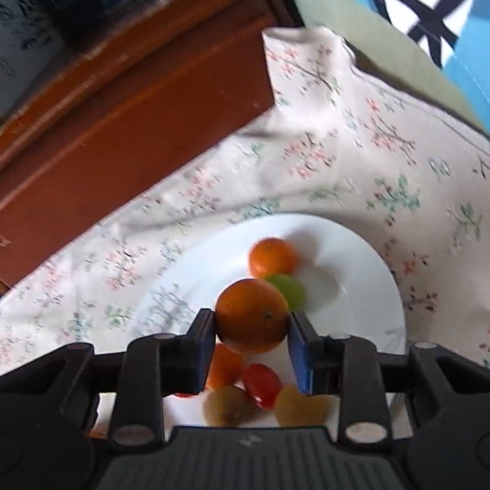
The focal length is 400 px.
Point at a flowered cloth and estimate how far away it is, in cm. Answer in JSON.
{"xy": [439, 209], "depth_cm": 22.9}
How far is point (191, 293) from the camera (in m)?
0.30
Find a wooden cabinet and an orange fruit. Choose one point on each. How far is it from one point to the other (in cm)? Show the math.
Wooden cabinet: at (106, 124), depth ≈ 34.4 cm
Orange fruit: at (251, 315), depth ≈ 13.8 cm
Gap across the image ≈ 18.4 cm
Depth gap = 34.4 − 13.8 = 20.6 cm
Total distance = √(gap across the image² + depth gap²) = √(18.4² + 20.6²) = 27.6 cm
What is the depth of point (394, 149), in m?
0.25
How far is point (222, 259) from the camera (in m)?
0.30
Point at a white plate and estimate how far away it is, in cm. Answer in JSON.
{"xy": [366, 272], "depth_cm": 23.1}
